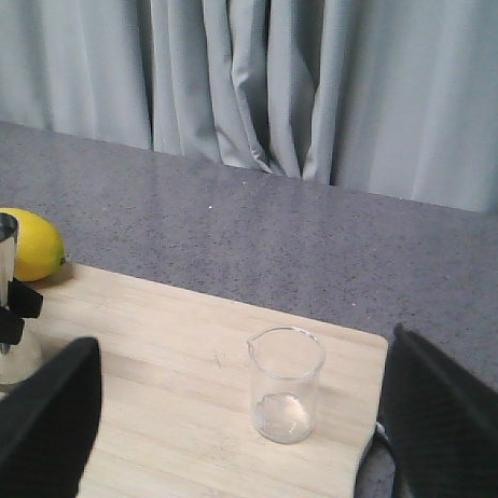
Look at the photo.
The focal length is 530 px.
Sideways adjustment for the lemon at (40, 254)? 17.9 centimetres to the left
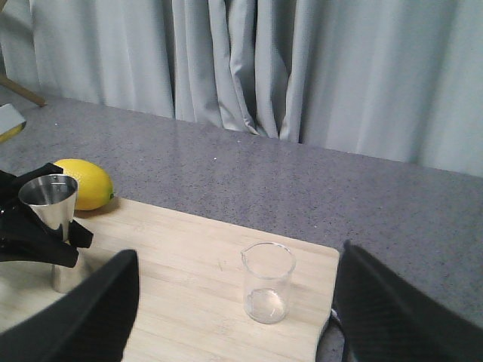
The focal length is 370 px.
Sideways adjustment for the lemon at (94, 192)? 18.0 centimetres to the left
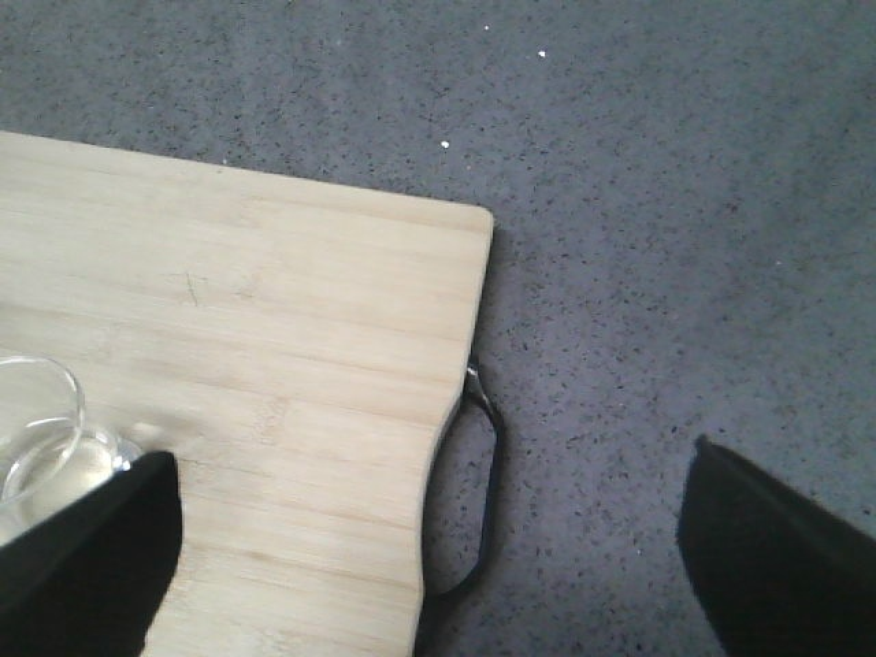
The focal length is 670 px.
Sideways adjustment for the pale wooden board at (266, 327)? 7.3 centimetres to the left
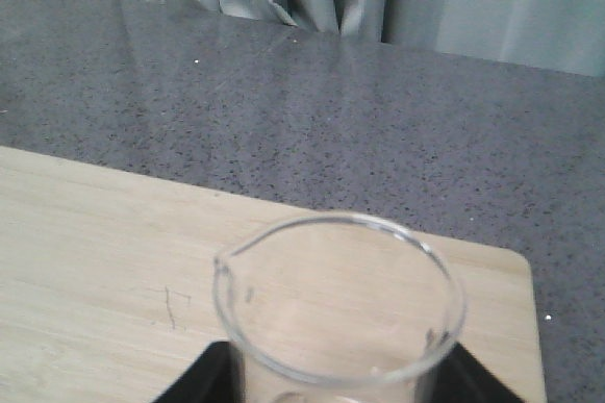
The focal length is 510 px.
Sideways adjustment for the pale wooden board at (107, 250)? 8.5 centimetres to the left
